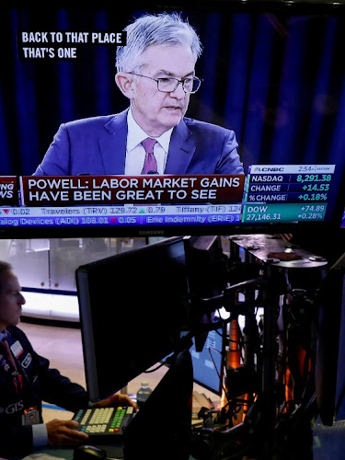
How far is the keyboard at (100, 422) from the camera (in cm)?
242.2
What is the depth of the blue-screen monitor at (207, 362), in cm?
254.5
